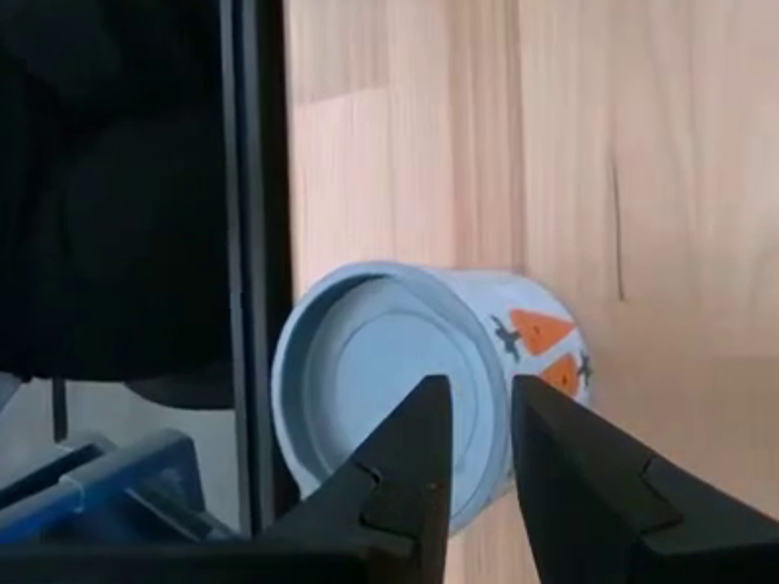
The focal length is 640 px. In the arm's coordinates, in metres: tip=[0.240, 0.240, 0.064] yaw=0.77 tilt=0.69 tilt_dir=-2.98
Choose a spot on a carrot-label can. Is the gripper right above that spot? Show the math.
Carrot-label can: pixel (368, 358)
Where the gripper would land: (623, 374)
Gap right in the image ≈ -0.042 m
Gap up in the image ≈ 0.006 m
Image right, in the arm's axes = (cos(yaw), sin(yaw)) = (cos(0.77), sin(0.77)) = (0.718, 0.696)
Image up, in the arm's axes = (-sin(yaw), cos(yaw)) = (-0.696, 0.718)
Move = gap right · image right + gap up · image up = -0.042 · (0.718, 0.696) + 0.006 · (-0.696, 0.718) = (-0.034, -0.025) m
New position = tip + move = (0.240, 0.240) + (-0.034, -0.025) = (0.206, 0.215) m
Length of the move = √((-0.034)² + (-0.025)²) = 0.042 m
Lined up (within 0.02 m)? 0.042 ≥ 0.02, so no
